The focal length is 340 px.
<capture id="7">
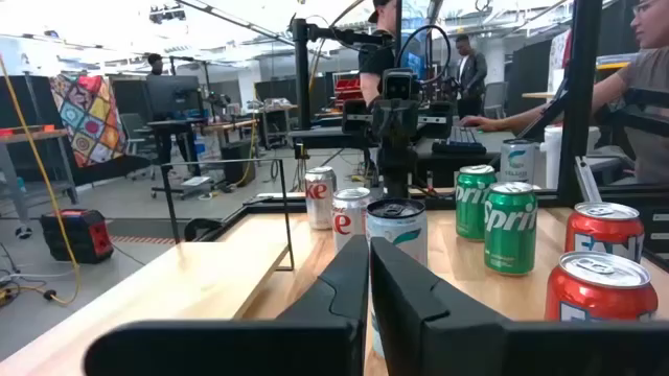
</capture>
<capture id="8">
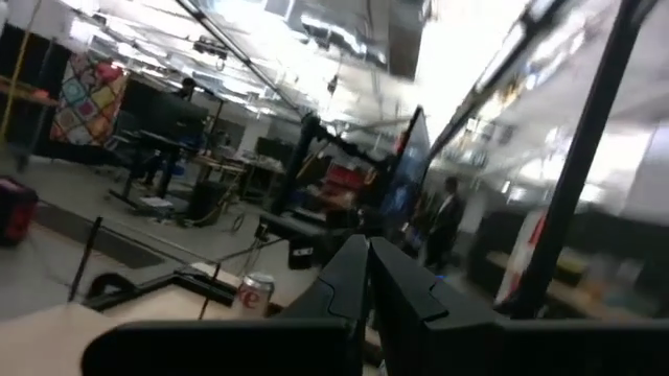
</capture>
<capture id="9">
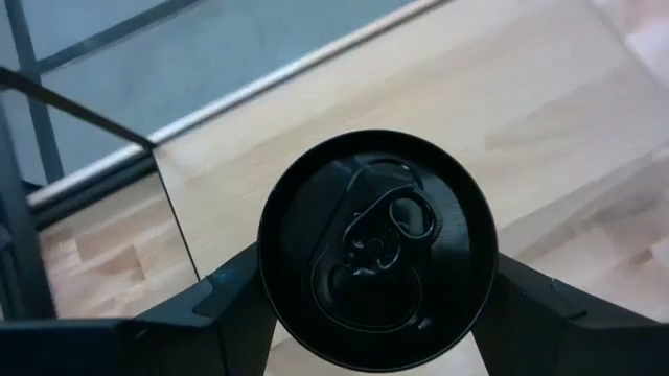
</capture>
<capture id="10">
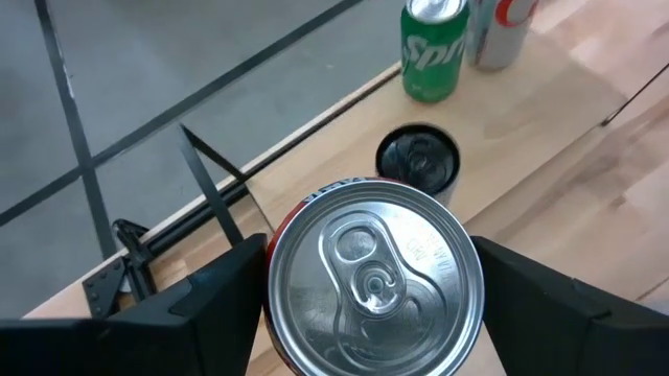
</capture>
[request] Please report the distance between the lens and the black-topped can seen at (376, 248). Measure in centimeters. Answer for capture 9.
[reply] approximately 8.8 cm
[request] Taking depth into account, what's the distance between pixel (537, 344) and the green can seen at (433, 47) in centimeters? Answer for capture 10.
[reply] approximately 30.3 cm
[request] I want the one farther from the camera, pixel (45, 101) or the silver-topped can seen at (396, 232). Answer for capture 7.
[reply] pixel (45, 101)
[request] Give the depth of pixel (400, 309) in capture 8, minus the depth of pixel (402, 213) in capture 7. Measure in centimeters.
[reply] -23.3 cm
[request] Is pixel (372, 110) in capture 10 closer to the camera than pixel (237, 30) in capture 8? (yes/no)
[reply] yes
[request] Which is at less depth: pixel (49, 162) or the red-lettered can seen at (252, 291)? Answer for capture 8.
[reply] the red-lettered can seen at (252, 291)
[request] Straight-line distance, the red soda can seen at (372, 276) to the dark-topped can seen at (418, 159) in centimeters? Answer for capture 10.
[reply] approximately 15.1 cm
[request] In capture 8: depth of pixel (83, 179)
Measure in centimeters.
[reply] approximately 440.6 cm
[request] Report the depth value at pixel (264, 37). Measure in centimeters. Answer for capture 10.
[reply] approximately 169.1 cm
